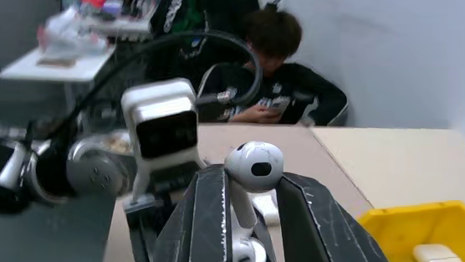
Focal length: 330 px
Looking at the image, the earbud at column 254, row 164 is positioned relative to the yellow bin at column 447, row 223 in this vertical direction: up.
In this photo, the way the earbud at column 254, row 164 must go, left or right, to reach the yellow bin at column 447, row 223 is right.
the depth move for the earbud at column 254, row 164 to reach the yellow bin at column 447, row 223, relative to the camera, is farther
